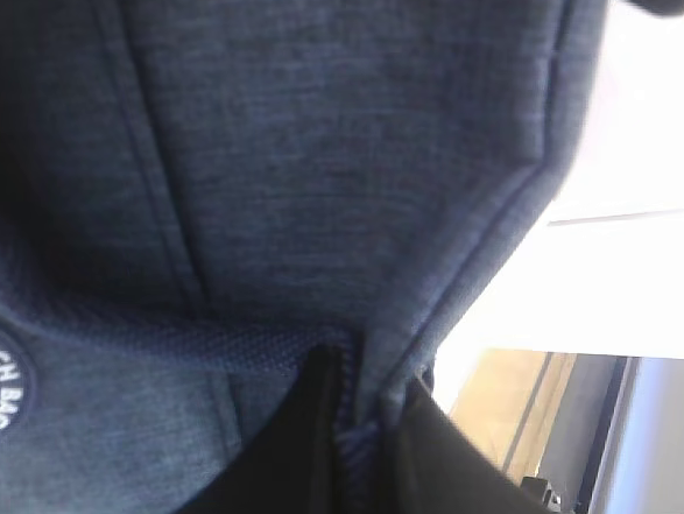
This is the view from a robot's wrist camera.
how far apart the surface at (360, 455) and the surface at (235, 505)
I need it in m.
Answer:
approx 0.025 metres
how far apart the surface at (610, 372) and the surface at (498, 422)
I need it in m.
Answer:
approx 0.967 metres
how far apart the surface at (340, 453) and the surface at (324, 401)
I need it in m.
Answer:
approx 0.009 metres
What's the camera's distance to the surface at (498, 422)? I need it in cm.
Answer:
206.1 centimetres from the camera.
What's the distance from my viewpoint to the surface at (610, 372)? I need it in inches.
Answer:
107.2 inches or so.
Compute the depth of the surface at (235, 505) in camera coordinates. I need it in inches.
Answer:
Around 2.7 inches.
